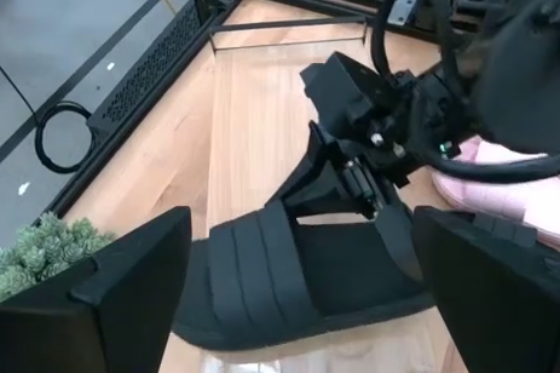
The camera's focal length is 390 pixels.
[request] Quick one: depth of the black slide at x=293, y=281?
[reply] 29.1 centimeters.
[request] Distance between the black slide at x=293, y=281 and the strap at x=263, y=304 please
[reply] 2.9 centimeters.
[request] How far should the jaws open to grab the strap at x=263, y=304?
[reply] 7.4 centimeters.
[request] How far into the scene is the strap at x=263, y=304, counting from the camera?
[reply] 29.4 centimeters.
